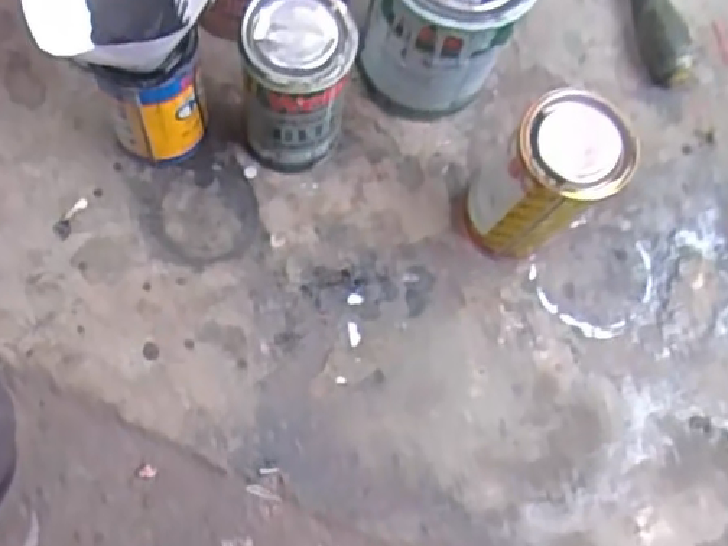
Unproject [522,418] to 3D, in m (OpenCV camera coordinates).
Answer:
(0.111, 0.104, 0.612)

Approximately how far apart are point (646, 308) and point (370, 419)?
0.723 feet

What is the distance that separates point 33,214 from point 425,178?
29.9cm

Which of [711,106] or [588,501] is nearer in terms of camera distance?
[588,501]

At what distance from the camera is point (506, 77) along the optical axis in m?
0.676

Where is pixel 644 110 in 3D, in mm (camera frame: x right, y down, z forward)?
(221, -128, 709)

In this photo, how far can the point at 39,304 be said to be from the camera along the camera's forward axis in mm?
584

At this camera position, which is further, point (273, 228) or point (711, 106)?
point (711, 106)

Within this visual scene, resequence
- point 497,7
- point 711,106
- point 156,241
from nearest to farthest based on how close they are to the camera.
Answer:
point 497,7 → point 156,241 → point 711,106

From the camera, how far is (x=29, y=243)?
599 millimetres

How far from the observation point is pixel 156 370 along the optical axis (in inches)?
23.02

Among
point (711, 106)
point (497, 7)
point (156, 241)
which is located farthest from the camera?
point (711, 106)

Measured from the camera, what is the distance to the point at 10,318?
0.580 m

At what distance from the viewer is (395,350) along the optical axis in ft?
2.015

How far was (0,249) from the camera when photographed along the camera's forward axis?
0.595m

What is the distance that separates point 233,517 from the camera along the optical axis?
567 mm

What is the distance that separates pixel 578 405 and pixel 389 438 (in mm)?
140

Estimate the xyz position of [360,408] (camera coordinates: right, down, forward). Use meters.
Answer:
(-0.003, 0.097, 0.600)

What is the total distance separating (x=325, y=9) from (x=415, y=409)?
10.95 inches

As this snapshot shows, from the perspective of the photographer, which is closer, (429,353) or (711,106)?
(429,353)

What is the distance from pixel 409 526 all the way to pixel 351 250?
203 mm

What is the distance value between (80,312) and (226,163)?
15.7 cm

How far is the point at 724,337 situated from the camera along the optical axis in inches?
25.62
